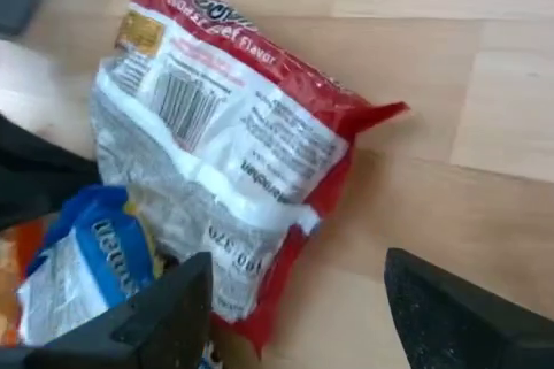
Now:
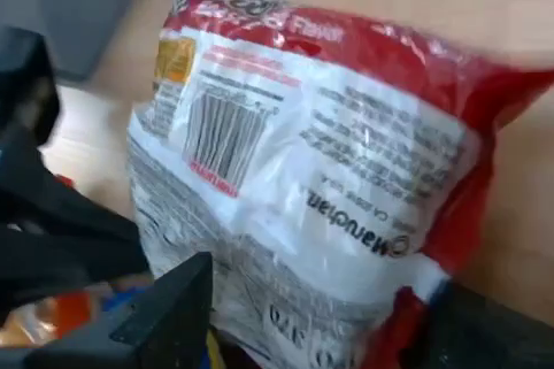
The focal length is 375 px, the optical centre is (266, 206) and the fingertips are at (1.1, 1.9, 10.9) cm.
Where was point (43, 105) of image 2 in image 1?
out of view
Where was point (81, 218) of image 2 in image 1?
[41, 156]
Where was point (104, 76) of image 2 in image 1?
[38, 31]
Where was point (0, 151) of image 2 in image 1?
out of view
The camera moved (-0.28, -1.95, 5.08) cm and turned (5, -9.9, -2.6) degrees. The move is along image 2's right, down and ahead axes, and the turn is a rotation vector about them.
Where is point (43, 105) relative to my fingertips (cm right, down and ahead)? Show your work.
Match in image 1: out of view, so can't triangulate
Depth ≈ 20.0 cm
Right of the camera ≈ -12.0 cm
Down from the camera ≈ -5.5 cm
Offset = (right, down, depth) - fingertips = (-12.0, -5.5, 20.0) - (1.1, 1.9, 10.9) = (-13.1, -7.4, 9.1) cm
Is that point where the fingertips would close? no
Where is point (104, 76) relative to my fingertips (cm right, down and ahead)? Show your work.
Match in image 1: (38, 31)
Lens distortion: small
With the camera's turn undone = (38, 31) rotated by (-5, 9.9, 2.6) degrees = (131, 74)
Disparity in x = 131 - 104 = 27 px
Pixels from centre = 131 - 266 = -135 px
Depth = (focal length · move right - pixels from centre · move ahead) / disparity = (375 · (-0.28) - (-135) · 5.08) / 27 = (-105 - (-685.8)) / 27 = 580.8 / 27 = 21.5 cm
Right of the camera = (x - centre x) · depth / focal length = (104 - 266) · 21.5 / 375 = -9.3 cm
Down from the camera = (y - centre y) · depth / focal length = (76 - 206) · 21.5 / 375 = -7.5 cm
Offset = (right, down, depth) - fingertips = (-9.3, -7.5, 21.5) - (1.1, 1.9, 10.9) = (-10.4, -9.4, 10.6) cm
Is that point where the fingertips would close? no
